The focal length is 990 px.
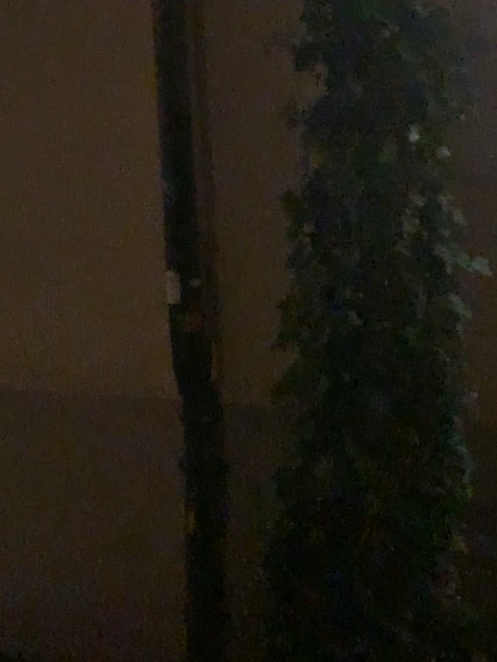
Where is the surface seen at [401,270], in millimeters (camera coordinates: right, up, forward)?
(341, 136, 2215)

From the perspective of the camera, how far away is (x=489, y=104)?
254 centimetres

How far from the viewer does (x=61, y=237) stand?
305 centimetres

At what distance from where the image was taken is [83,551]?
3.19 m

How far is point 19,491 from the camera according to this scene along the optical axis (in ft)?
10.6

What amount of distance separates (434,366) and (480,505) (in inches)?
25.6

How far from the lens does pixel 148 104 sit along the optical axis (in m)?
2.87

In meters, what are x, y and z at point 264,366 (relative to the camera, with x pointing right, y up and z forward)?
(0.04, -0.10, 2.87)

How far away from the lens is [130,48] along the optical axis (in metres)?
2.87

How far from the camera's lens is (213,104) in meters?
2.81

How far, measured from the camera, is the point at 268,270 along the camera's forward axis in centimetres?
281

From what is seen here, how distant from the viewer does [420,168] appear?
221cm

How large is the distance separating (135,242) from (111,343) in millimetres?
326

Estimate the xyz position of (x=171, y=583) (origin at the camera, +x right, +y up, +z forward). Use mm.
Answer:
(-238, -775, 3098)
